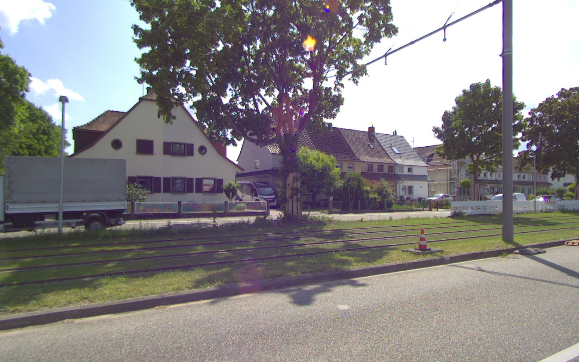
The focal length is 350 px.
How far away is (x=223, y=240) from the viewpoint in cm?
1059

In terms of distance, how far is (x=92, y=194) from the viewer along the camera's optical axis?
12.8m

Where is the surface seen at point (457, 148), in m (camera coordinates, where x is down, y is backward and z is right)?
(-2.25, -25.76, 12.33)

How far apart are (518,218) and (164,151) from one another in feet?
81.8

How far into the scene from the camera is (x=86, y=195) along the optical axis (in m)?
12.7

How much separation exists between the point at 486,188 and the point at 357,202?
40.0 m

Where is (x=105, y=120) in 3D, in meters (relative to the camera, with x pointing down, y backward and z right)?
(-4.78, -28.15, -15.02)

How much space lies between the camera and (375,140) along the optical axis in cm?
4999

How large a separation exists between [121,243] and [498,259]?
1019 centimetres

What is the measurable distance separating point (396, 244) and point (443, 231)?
15.8ft

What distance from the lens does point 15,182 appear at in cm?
1167

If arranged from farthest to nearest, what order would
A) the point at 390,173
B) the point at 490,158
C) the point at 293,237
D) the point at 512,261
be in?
the point at 390,173
the point at 490,158
the point at 293,237
the point at 512,261

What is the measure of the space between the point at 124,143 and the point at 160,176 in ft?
11.6

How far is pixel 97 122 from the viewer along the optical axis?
2733cm

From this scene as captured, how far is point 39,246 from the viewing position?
9523mm

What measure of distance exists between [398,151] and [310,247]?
146 ft

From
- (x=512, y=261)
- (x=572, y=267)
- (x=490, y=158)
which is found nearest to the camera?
(x=572, y=267)

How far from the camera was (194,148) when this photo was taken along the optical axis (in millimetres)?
28974

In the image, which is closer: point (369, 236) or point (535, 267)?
point (535, 267)

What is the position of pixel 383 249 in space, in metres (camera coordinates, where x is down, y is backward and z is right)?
(1.68, -8.92, 2.41)

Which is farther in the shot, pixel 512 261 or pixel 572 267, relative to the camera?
pixel 512 261

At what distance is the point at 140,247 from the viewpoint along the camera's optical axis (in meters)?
9.53

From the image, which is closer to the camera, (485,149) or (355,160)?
(485,149)
